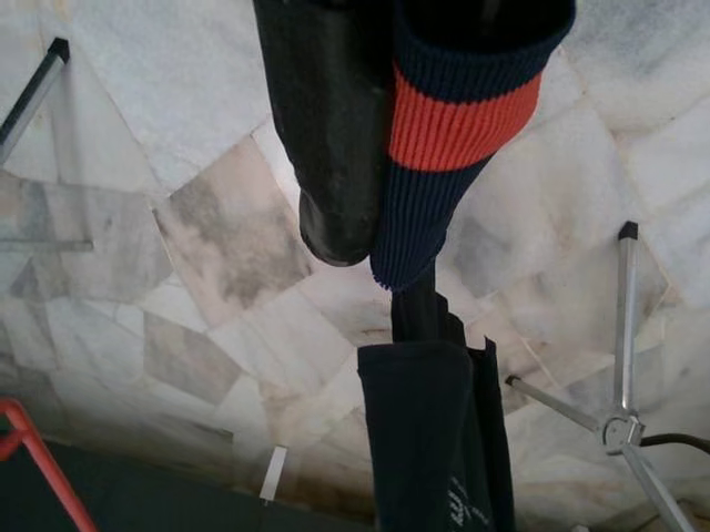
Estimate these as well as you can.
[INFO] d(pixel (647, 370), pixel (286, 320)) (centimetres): 82.6
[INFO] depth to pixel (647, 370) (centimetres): 99.4
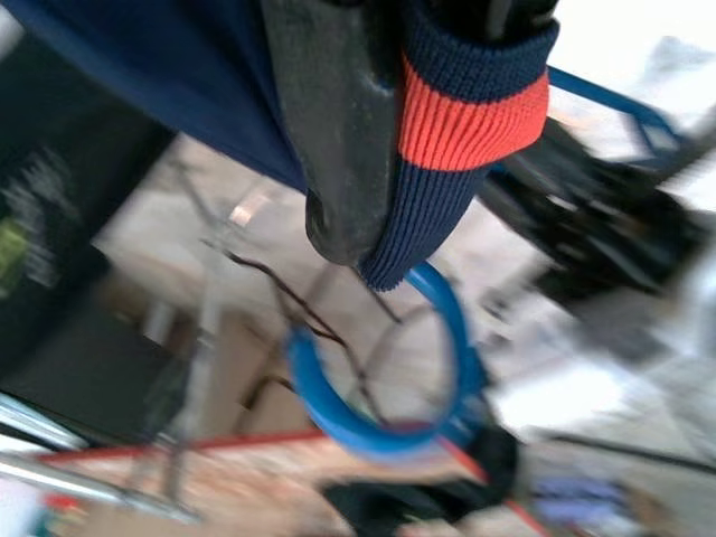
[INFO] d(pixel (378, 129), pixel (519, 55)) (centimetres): 2.3
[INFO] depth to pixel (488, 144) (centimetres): 6.8
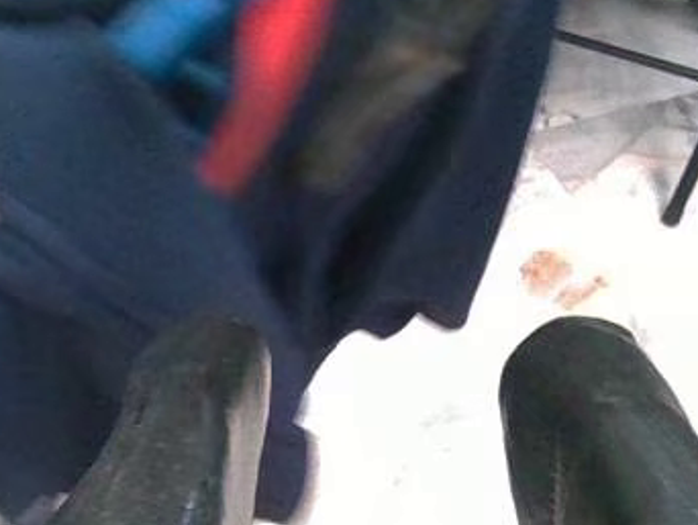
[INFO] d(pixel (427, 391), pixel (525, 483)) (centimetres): 84.8
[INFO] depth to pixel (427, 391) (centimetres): 92.6
